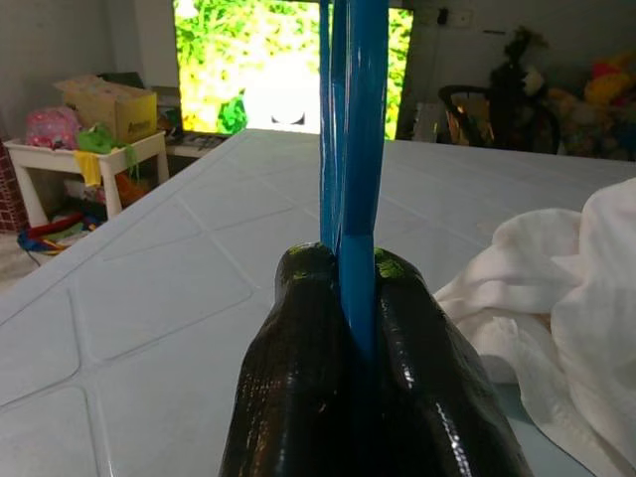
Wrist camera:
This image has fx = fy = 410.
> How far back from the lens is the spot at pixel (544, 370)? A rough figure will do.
200 mm
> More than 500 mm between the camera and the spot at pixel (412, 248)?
no
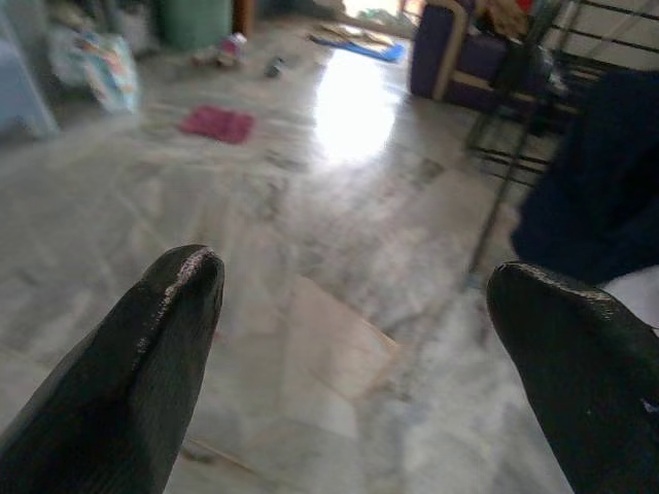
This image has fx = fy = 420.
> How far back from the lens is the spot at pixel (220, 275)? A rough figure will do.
97 mm
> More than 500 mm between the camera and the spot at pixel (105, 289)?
yes
